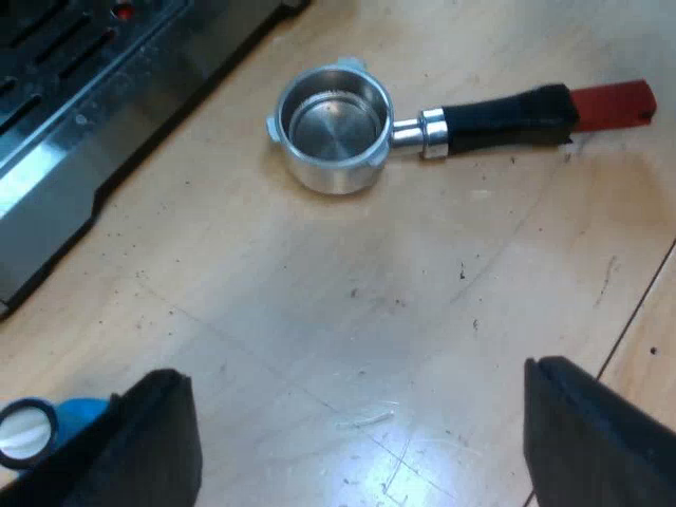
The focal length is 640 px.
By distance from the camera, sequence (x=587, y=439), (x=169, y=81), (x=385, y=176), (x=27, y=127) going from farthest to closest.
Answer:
(x=385, y=176) > (x=169, y=81) > (x=27, y=127) > (x=587, y=439)

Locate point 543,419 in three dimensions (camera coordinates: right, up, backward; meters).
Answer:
(0.035, -0.026, -0.113)

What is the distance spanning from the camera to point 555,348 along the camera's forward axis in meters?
0.32

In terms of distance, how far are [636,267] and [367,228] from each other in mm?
143

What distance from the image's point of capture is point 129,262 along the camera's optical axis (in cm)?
32.2

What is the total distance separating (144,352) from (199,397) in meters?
0.04

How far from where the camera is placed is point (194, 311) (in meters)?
0.31

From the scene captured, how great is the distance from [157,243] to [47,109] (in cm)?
7.9

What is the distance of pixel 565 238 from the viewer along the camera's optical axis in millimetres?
344

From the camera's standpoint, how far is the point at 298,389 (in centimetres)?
30.2

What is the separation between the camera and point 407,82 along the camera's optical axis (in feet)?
1.24

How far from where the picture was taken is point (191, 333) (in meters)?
0.31

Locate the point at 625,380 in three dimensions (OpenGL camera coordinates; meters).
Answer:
(0.136, -0.054, -0.314)

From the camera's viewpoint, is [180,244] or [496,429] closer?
[496,429]

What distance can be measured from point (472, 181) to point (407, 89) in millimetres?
70

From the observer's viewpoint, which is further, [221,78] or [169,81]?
[221,78]

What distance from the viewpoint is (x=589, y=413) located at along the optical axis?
9.4 cm
